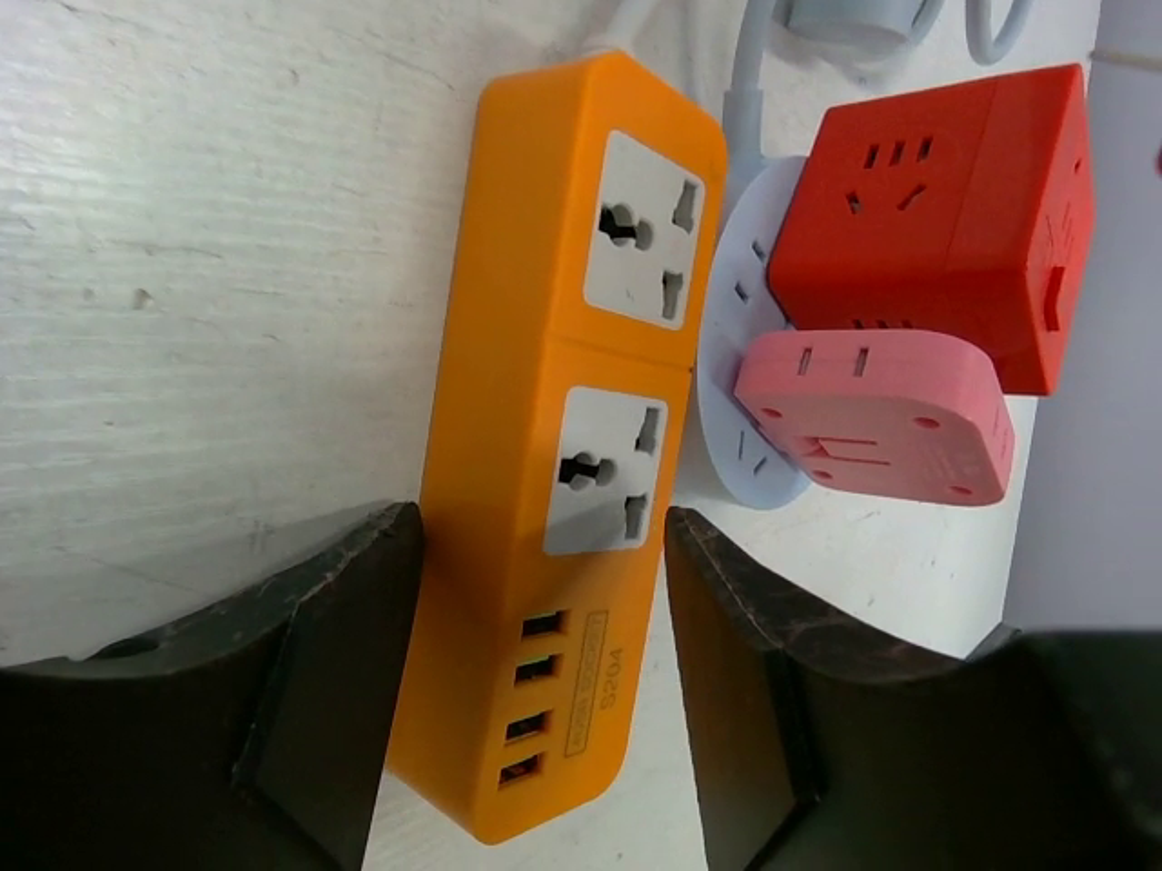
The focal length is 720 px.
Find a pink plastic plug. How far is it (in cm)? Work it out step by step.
Location: (885, 412)
Edge pixels: (736, 395), (1012, 426)
Apparent span = sqrt((1012 - 736)**2 + (426 - 395)**2) = 278 px
Actual span ~ 6.5 cm
Distance = focal length * actual span / apparent span = 720 * 6.5 / 278 = 16.8 cm
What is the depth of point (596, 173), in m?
0.13
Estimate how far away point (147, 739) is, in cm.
5.5
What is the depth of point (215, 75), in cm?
11.2
